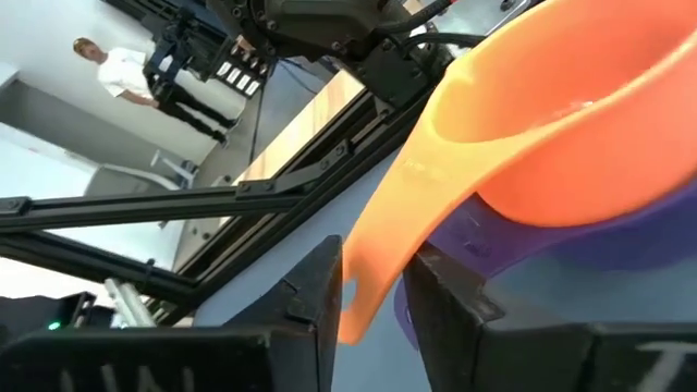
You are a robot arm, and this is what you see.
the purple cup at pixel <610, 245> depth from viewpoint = 13.7 centimetres
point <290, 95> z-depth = 321.0 centimetres
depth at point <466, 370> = 6.8 centimetres
